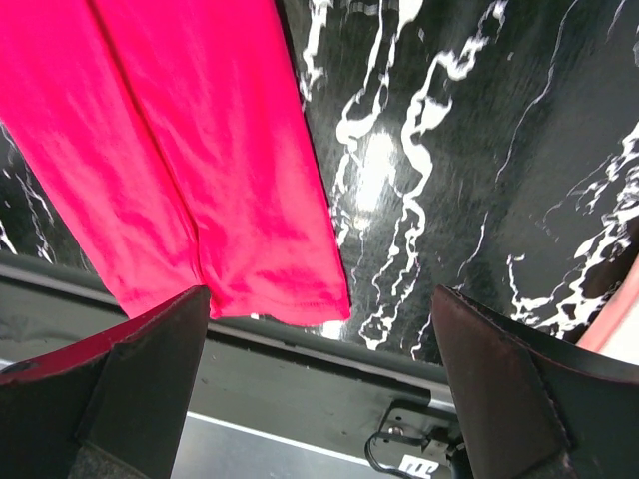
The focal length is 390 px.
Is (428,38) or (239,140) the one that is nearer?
(428,38)

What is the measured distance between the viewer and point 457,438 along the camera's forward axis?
0.364m

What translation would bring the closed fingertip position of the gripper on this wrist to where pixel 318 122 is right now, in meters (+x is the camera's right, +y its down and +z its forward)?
(-0.002, -0.095, 0.095)

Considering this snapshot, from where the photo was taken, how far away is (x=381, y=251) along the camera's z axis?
28.6 centimetres

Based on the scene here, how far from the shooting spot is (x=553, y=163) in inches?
9.24

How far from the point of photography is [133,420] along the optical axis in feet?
0.297

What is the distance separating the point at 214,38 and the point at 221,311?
0.206 meters

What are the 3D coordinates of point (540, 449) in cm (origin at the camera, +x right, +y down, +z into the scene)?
(4.3, 4.0, 7.6)

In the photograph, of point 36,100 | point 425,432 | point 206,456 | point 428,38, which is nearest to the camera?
point 428,38

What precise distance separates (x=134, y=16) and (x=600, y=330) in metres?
0.366

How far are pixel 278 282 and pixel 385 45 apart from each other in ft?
0.604

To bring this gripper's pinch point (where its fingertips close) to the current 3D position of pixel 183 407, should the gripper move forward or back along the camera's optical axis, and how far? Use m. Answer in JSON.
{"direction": "back", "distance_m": 0.028}

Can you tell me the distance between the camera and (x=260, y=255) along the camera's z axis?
299 mm

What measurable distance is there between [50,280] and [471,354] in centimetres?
39.2

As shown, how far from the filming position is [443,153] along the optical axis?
242 mm

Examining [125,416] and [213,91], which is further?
[213,91]

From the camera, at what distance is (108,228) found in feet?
1.020

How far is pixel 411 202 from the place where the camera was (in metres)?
0.262

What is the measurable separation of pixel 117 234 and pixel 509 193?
29.3 cm

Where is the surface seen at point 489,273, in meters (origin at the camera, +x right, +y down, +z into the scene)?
(0.120, 0.022, 0.281)

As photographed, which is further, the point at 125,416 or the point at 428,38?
the point at 428,38

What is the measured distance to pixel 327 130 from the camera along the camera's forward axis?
24.6 centimetres

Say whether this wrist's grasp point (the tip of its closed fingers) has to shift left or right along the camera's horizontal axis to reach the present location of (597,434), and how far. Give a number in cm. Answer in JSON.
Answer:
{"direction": "right", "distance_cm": 4.5}

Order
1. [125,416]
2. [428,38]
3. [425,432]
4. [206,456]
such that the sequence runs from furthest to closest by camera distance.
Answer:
[206,456] → [425,432] → [428,38] → [125,416]

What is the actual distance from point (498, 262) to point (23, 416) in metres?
0.276

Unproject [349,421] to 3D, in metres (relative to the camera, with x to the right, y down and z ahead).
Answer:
(0.027, 0.179, 0.392)

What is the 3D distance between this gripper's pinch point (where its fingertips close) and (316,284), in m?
0.158
